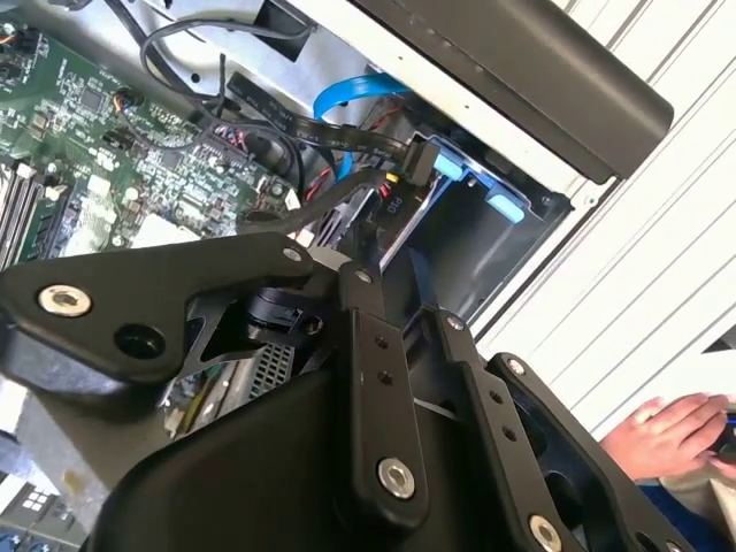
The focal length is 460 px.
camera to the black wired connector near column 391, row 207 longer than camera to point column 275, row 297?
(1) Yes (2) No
(1)
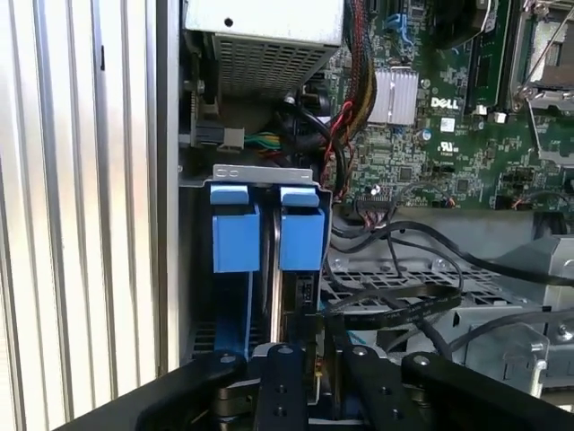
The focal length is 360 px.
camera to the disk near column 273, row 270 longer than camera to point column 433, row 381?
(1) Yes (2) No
(1)
